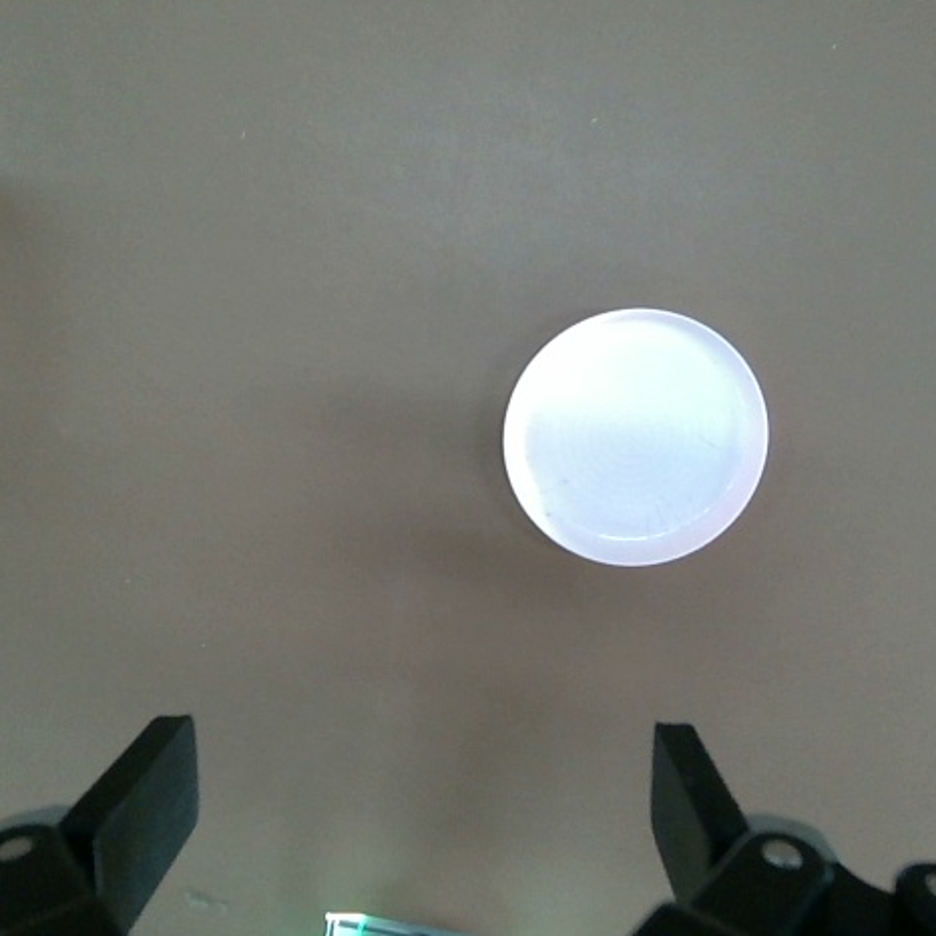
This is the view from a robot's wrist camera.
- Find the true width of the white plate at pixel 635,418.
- ~184 mm.
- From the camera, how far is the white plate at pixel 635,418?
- ~563 mm.
